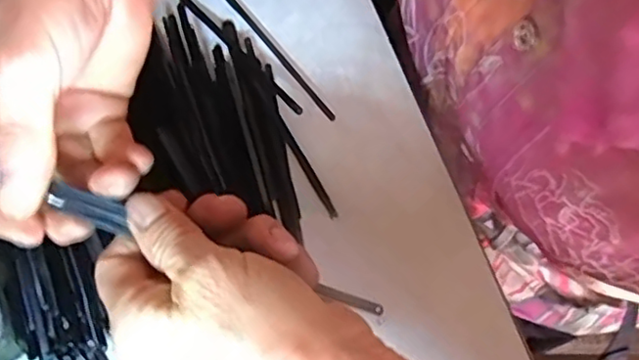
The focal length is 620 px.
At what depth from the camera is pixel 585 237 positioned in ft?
0.744

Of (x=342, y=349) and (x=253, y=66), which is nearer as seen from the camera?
(x=342, y=349)

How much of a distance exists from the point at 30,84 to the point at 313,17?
0.510ft

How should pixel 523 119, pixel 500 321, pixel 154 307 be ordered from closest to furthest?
1. pixel 154 307
2. pixel 523 119
3. pixel 500 321

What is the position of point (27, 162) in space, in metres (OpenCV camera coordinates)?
(-0.106, -0.006, 0.226)

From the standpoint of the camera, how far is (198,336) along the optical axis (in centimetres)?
19.5

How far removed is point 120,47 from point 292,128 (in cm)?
9.5

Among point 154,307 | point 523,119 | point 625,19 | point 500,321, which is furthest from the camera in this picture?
point 500,321

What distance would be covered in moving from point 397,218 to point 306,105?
0.074m

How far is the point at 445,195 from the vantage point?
1.013 ft

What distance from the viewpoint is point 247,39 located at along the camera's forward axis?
1.074ft

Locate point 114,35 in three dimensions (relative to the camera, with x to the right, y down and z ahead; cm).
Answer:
(-8.4, -5.9, 25.4)

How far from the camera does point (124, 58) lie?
0.264 meters

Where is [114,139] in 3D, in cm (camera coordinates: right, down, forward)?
(-8.6, -1.7, 26.1)

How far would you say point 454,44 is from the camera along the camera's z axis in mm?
266

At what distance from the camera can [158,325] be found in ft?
0.655

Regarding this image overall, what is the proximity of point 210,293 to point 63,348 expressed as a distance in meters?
0.135

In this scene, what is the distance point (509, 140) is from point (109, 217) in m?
0.159

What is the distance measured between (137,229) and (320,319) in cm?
8.0

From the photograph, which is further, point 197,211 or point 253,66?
point 253,66

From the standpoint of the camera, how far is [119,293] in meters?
0.216

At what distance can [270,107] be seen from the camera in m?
0.321

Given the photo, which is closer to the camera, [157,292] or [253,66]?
[157,292]
